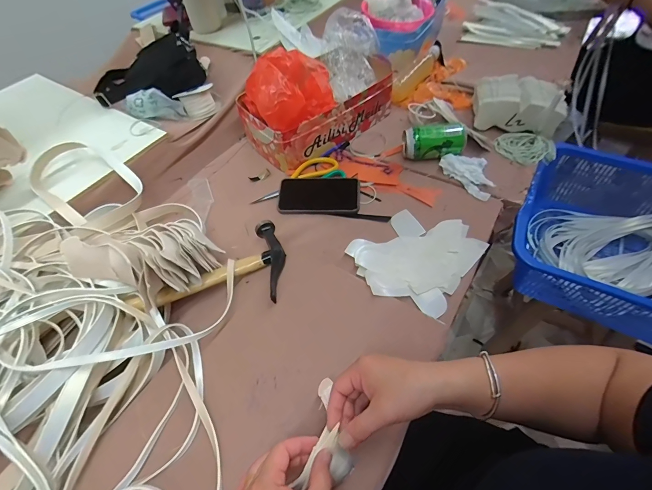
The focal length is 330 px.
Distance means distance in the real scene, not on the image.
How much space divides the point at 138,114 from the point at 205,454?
2.137ft

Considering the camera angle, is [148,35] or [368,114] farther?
[148,35]

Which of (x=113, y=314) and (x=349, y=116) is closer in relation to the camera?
(x=113, y=314)

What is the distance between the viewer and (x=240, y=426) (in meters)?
0.395

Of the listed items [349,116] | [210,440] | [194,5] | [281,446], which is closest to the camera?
[281,446]

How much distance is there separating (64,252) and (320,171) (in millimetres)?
449

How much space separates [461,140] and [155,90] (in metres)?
0.621

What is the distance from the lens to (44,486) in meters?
0.336

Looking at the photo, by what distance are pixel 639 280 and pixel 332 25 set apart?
2.881 feet

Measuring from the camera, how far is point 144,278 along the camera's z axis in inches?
15.54

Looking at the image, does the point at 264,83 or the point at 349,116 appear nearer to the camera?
the point at 264,83

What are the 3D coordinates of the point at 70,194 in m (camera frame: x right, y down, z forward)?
(-0.445, -0.089, 0.572)

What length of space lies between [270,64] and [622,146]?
3.924 ft

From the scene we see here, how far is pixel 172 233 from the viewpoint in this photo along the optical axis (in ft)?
1.555

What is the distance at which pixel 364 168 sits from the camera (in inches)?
26.35

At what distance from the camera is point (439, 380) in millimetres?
305

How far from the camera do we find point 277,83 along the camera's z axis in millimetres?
583

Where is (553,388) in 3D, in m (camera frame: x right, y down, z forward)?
(0.227, 0.143, 0.327)

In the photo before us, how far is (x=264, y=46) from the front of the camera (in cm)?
83.1

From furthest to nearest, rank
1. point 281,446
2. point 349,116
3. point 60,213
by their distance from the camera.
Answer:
point 349,116 → point 60,213 → point 281,446

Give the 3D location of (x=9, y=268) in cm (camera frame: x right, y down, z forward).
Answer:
(-45.5, 3.4, 47.0)

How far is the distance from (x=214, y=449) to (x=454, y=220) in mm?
482

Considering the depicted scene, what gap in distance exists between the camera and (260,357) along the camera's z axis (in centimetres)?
44.3
